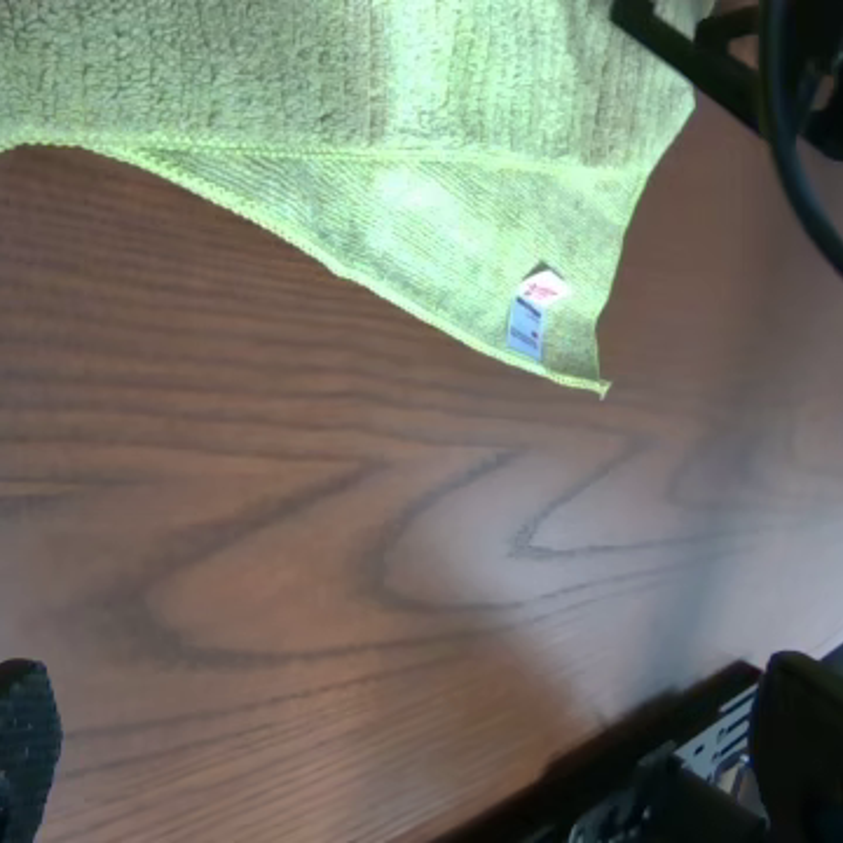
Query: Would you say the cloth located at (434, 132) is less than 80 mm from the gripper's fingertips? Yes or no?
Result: No.
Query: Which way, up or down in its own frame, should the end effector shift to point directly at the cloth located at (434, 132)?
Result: Up.
